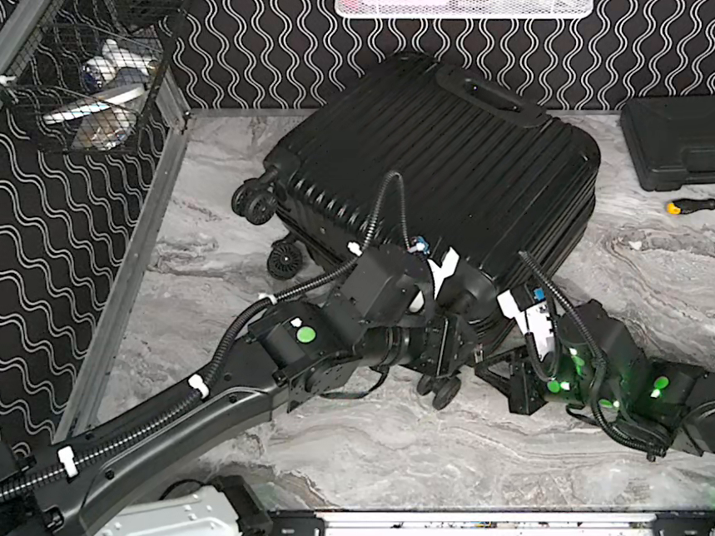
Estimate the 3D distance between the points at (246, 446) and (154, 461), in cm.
42.6
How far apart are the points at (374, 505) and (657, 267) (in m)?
0.558
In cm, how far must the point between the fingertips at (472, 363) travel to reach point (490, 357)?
4.0
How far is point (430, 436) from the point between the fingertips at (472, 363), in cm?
13.5
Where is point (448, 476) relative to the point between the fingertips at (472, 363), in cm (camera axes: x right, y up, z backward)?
-3.1, -15.3, -1.6
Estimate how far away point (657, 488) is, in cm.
80.3
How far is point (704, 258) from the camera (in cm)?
102.3
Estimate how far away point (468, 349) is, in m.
0.726
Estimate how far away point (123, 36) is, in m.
0.925
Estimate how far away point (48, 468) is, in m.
0.415
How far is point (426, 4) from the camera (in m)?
0.915
